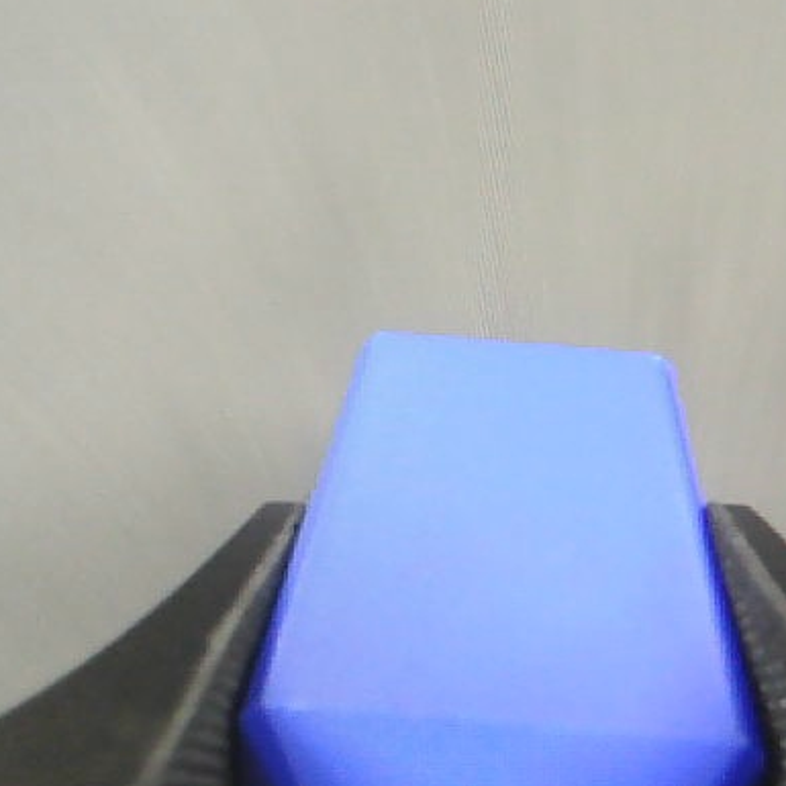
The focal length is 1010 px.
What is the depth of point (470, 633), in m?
0.091
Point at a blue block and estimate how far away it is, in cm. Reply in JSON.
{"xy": [499, 666], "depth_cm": 8.7}
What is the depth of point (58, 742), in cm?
7.5
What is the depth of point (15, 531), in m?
0.346
